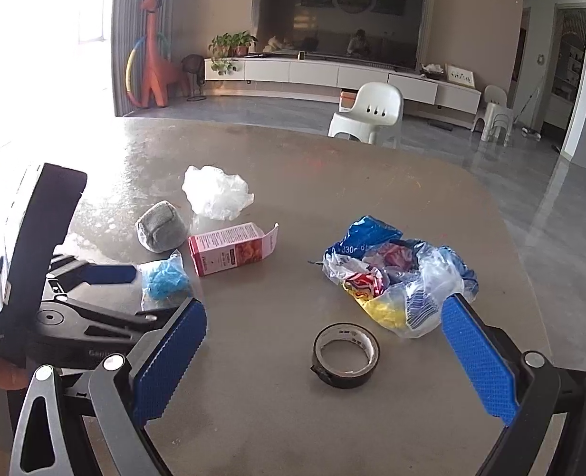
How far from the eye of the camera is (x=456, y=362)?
7.79 inches

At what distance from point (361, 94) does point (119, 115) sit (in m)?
2.282

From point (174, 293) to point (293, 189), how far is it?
23.3cm

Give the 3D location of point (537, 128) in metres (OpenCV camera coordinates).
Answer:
(3.485, -1.542, 2.885)

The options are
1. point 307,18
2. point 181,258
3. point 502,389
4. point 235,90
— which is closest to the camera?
point 502,389

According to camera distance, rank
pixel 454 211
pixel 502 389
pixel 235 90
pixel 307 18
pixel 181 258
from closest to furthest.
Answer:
pixel 502 389, pixel 181 258, pixel 454 211, pixel 307 18, pixel 235 90

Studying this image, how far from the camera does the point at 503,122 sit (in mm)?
2047

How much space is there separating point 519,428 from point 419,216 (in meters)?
0.360

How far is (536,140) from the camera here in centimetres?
268.8

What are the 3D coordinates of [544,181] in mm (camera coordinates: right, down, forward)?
(1884, -405, 1567)

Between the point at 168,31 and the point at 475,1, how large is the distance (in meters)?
3.152

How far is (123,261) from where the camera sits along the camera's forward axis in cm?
27.8

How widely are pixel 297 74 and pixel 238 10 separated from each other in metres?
0.968

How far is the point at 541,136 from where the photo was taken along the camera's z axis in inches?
110.08

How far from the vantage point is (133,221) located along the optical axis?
1.103 ft

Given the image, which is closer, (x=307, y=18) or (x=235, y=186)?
(x=235, y=186)

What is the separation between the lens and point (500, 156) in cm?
186.5

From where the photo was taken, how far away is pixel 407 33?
197.4 centimetres

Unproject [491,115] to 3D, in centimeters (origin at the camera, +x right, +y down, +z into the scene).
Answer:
(179.3, -111.3, 203.8)

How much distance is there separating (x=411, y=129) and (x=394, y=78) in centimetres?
50.0

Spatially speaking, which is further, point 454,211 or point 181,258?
point 454,211

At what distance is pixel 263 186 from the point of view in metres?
0.414

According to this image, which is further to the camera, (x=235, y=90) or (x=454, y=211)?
(x=235, y=90)
